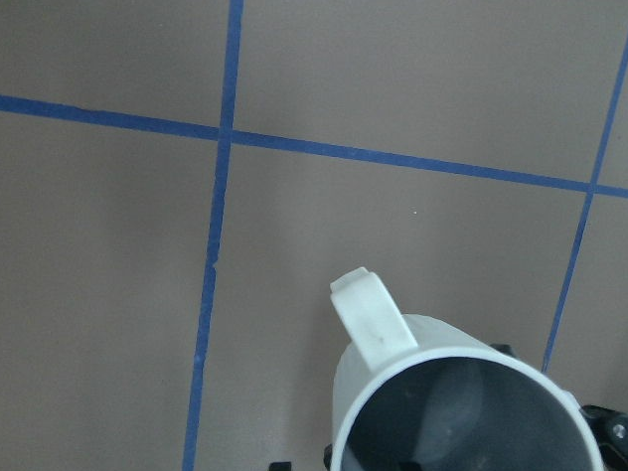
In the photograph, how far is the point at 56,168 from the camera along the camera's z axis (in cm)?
31.7

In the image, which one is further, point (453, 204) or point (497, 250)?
point (497, 250)

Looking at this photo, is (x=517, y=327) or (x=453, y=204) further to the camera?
(x=517, y=327)

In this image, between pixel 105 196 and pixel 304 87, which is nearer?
pixel 105 196

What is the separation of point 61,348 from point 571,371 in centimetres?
54.6

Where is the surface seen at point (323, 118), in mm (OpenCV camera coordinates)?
(8, -95, 374)

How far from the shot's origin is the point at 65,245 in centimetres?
33.0

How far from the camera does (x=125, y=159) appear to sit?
0.330 meters

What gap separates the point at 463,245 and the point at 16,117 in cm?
38.4

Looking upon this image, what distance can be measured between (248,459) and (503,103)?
405 millimetres

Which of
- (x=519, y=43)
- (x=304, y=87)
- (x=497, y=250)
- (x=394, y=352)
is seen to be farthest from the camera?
(x=497, y=250)

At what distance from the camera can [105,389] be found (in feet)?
1.191

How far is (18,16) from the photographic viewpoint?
0.951 ft

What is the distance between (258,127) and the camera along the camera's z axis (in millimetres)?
358

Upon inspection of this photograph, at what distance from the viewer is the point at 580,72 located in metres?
0.453

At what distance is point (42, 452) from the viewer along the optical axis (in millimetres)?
357

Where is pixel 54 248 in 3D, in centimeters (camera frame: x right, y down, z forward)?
(-18.5, 1.0, 32.7)

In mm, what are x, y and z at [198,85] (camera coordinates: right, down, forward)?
(-84, -109, 336)

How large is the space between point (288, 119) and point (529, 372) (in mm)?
261

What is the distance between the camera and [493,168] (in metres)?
0.443

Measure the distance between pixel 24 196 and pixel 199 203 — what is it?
11.7cm

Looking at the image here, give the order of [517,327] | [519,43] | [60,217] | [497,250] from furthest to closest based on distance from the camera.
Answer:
[517,327], [497,250], [519,43], [60,217]

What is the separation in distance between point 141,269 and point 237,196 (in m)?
0.092
